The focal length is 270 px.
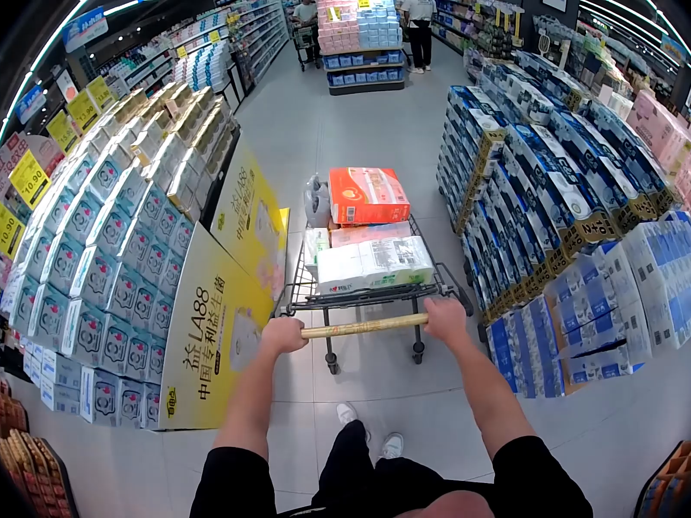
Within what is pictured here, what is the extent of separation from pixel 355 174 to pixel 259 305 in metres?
1.01

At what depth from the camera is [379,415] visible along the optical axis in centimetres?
133.7

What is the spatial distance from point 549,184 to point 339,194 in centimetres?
77.1

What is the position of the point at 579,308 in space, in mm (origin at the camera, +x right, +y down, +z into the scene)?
(724, 154, 568)

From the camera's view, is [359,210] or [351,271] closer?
[351,271]

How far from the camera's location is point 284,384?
1.44 metres

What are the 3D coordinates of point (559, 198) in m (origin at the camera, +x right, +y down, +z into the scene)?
(0.690, -0.198, 0.631)

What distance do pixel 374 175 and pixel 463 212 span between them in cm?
72.6

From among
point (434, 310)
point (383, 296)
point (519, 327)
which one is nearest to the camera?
point (434, 310)

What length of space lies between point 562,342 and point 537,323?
0.14 meters

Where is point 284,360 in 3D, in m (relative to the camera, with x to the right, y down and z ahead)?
(-0.371, 0.611, 1.479)

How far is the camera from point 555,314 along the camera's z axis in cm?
72.8

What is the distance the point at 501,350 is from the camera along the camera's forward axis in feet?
3.65

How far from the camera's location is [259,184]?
1.72 m

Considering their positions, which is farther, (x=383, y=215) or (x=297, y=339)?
(x=383, y=215)

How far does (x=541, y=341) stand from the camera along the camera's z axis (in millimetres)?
754

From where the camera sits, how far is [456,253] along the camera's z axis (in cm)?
177.1

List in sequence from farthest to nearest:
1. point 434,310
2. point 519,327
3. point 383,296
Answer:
point 519,327, point 383,296, point 434,310

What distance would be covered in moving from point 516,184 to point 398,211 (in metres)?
0.52

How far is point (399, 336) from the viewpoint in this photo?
4.932ft

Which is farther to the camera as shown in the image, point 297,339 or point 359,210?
point 359,210

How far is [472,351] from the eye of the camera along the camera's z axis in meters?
0.43

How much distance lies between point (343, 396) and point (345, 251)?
3.256 feet
